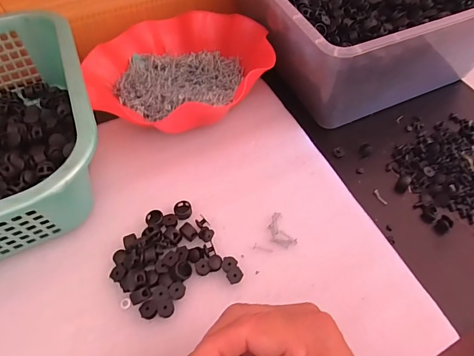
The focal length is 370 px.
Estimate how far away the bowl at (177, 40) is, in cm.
45.7
